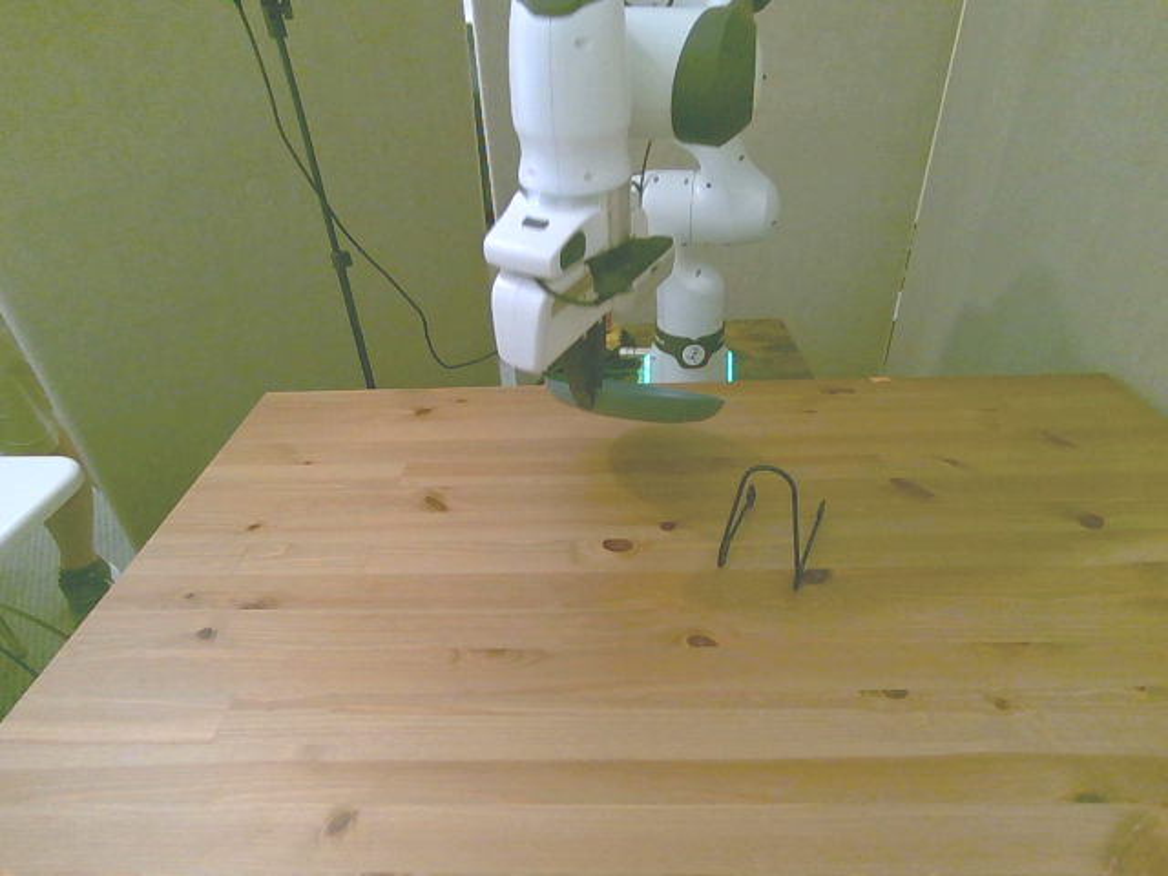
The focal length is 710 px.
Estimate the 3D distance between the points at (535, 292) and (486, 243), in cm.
5.3
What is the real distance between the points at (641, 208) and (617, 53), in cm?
16.6
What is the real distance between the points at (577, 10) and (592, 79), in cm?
4.1
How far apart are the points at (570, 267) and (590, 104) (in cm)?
11.3
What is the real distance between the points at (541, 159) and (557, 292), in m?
0.10
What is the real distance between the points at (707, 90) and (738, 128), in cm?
5.1
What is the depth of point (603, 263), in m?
0.61
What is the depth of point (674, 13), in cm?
53.2
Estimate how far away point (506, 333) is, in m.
0.55
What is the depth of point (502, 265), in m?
0.53
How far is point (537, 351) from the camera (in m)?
0.55
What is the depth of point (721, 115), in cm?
53.8
